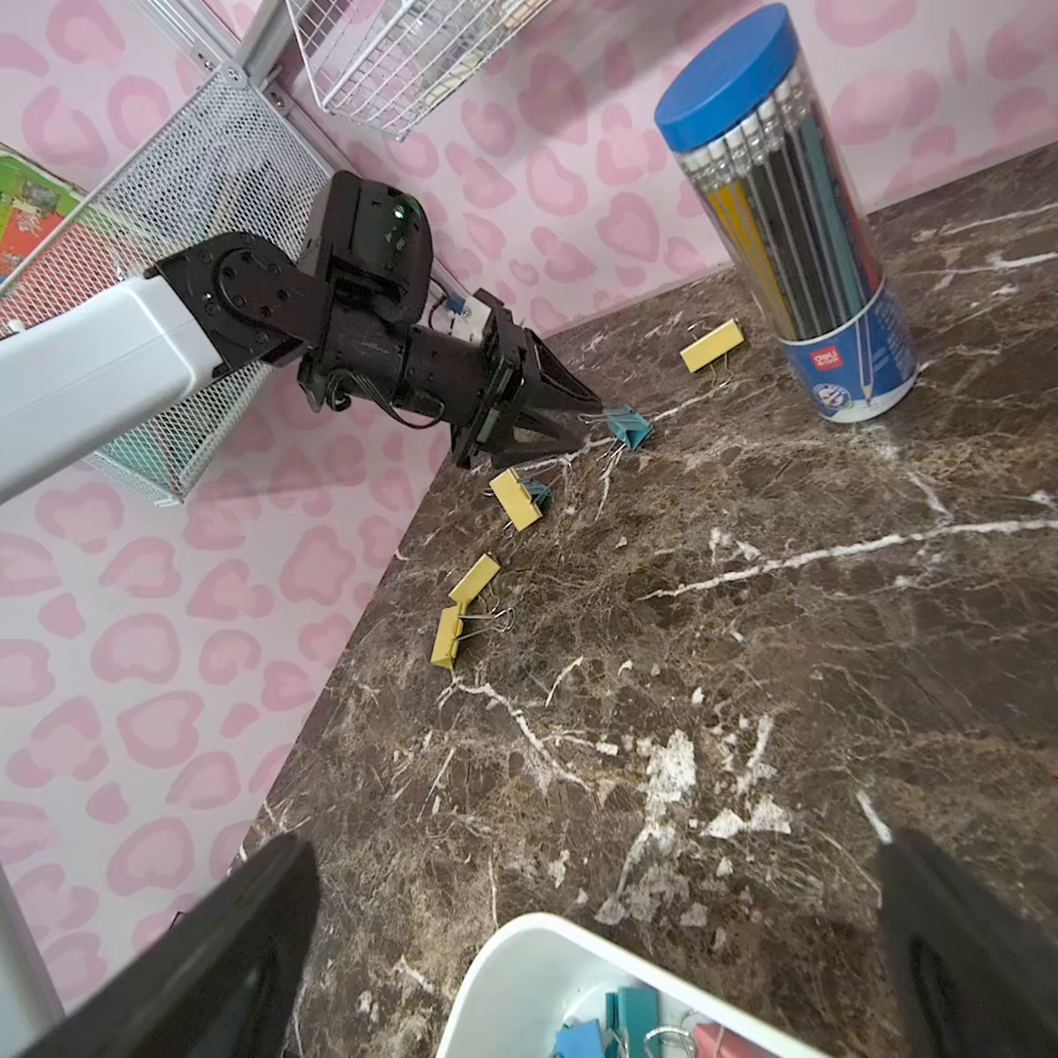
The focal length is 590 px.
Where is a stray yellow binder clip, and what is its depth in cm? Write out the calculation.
Position in the image: (449, 629)
Edge pixels: (440, 665), (456, 603)
Size in pixels = √((456 - 440)² + (665 - 603)²) = 64 px
True size ≈ 5.3 cm
Depth = focal length × true size / size in pixels = 590 × 5.3 / 64 = 48.9 cm
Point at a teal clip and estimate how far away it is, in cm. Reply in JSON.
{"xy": [625, 420], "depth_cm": 52.1}
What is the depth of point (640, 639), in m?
0.40
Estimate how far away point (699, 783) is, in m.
0.32
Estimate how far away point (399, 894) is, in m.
0.42
